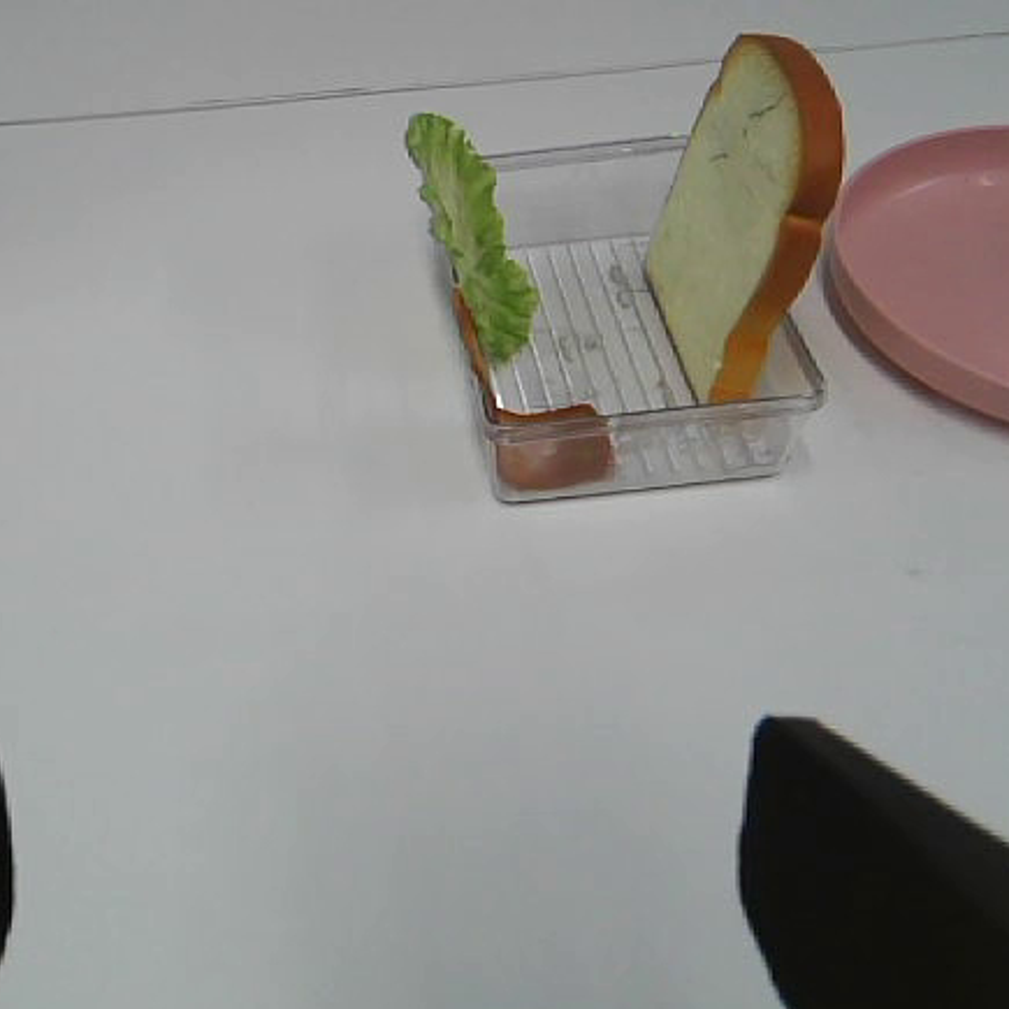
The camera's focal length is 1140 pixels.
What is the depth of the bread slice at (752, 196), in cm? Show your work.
True span ≈ 13.6 cm
Edge pixels: (687, 371), (807, 52)
Apparent span = √((807 - 687)² + (371 - 52)²) = 341 px
Distance = focal length · true span / apparent span = 1140 · 13.6 / 341 = 45.5 cm
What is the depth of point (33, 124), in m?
0.696
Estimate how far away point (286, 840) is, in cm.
38.3
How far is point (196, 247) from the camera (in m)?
0.606
